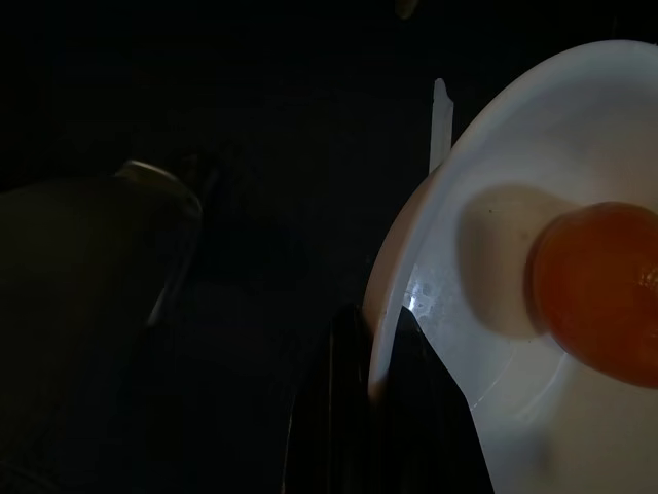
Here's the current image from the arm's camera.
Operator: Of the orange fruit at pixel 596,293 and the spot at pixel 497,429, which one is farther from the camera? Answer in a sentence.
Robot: The spot at pixel 497,429 is farther.
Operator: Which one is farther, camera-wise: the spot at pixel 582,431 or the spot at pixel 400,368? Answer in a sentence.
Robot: It's the spot at pixel 582,431.
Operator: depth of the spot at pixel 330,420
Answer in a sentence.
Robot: It's roughly 6.7 cm from the lens.
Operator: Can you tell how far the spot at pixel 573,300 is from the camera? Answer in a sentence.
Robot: The camera is 11.9 cm from the spot at pixel 573,300.
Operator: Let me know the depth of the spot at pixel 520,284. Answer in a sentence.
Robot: The camera is 13.6 cm from the spot at pixel 520,284.
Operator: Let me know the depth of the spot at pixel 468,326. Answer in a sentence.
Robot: I'd say 13.3 cm.
